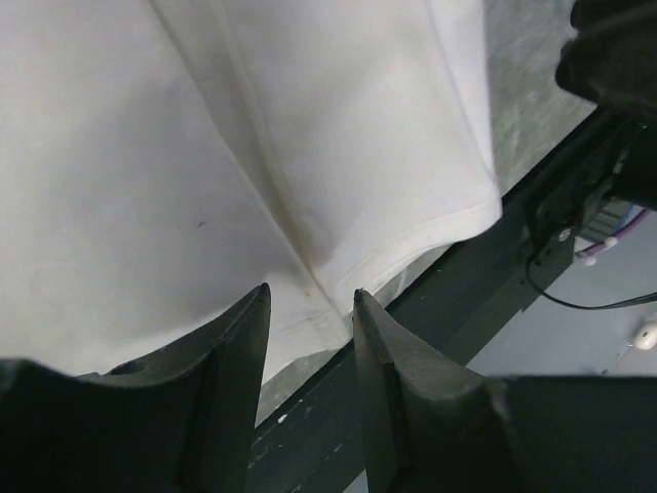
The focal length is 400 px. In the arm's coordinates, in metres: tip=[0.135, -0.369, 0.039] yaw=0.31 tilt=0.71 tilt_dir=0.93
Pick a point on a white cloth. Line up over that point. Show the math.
White cloth: pixel (201, 149)
Going straight down, the gripper lands at: (278, 267)
Error right in the picture ≈ -0.025 m
Error up in the picture ≈ 0.053 m
Picture right, in the arm's axes = (cos(yaw), sin(yaw)) = (cos(0.31), sin(0.31)) = (0.952, 0.305)
Picture up, in the arm's axes = (-sin(yaw), cos(yaw)) = (-0.305, 0.952)
Move = error right · picture right + error up · picture up = -0.025 · (0.952, 0.305) + 0.053 · (-0.305, 0.952) = (-0.040, 0.043) m
Goal = tip + move = (0.135, -0.369) + (-0.040, 0.043) = (0.095, -0.326) m
Length of the move = √((-0.040)² + 0.043²) = 0.059 m
Already lined up (within 0.02 m)? 0.059 ≥ 0.02, so no
